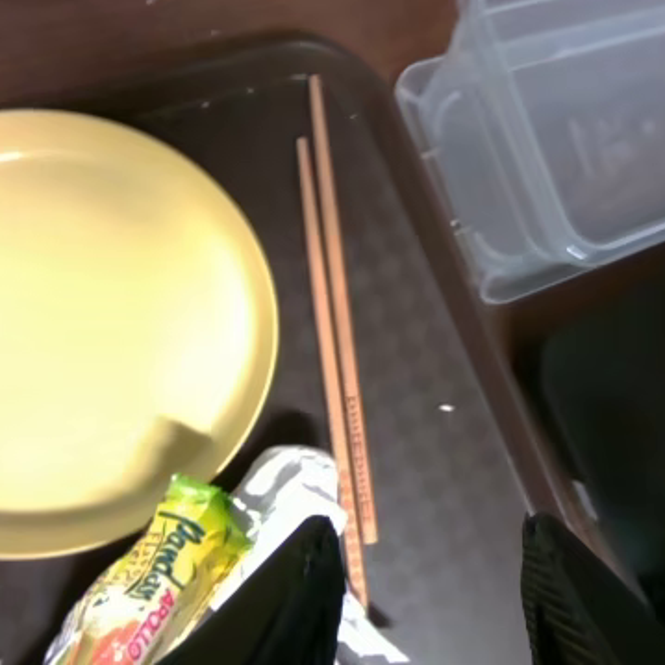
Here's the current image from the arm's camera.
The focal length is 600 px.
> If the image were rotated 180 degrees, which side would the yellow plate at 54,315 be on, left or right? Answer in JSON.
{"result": "right"}
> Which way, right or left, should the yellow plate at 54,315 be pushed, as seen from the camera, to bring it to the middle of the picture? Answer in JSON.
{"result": "right"}
